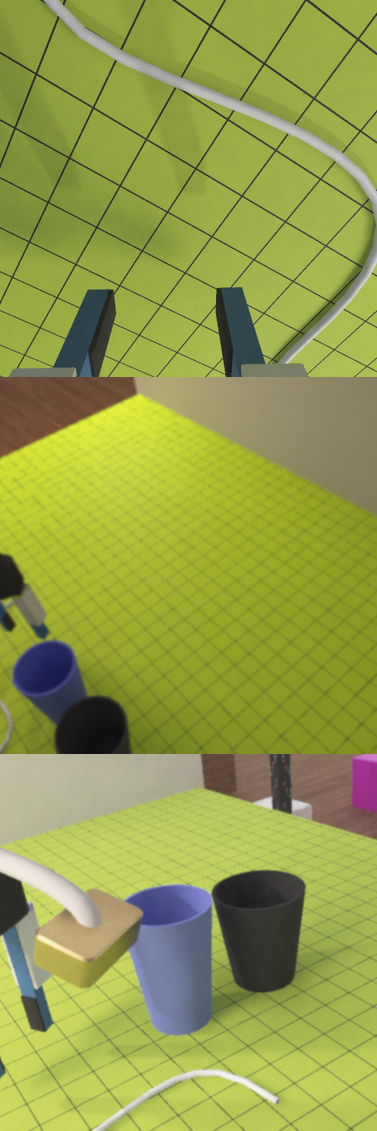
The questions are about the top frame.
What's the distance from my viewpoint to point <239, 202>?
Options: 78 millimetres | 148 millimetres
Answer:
148 millimetres
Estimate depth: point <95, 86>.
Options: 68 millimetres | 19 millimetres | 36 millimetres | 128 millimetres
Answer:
128 millimetres
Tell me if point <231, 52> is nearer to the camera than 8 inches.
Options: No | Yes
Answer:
Yes
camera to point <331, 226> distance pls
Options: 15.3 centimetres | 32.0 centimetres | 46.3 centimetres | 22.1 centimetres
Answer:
15.3 centimetres
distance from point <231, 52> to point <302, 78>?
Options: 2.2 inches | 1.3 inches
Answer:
1.3 inches
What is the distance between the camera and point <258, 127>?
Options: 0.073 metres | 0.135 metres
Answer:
0.135 metres
